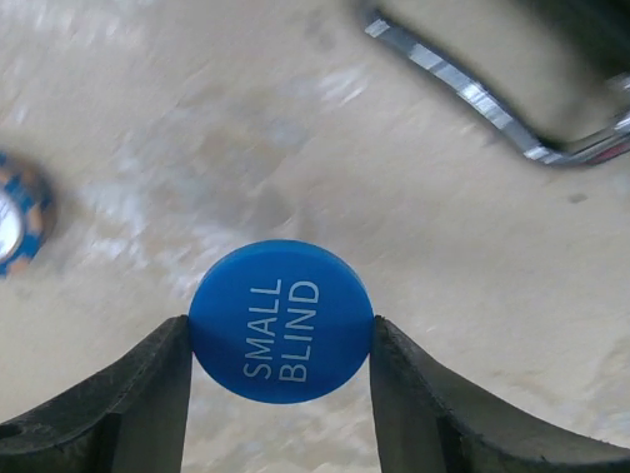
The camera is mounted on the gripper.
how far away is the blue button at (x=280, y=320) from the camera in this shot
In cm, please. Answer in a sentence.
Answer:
Along the camera's viewing axis, the blue button at (x=280, y=320) is 14.3 centimetres out.
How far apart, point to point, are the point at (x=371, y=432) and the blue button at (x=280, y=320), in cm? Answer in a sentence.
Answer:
Measured point to point, the point at (x=371, y=432) and the blue button at (x=280, y=320) are 11.8 centimetres apart.
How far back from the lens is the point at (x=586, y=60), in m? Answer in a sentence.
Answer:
The estimated depth of the point at (x=586, y=60) from the camera is 0.188 metres.
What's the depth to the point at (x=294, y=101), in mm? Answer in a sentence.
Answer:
The point at (x=294, y=101) lies at roughly 191 millimetres from the camera.
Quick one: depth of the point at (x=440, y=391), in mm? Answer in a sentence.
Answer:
Relative to the camera, the point at (x=440, y=391) sits at a depth of 94 millimetres.
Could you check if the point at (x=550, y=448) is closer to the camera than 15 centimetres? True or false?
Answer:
true
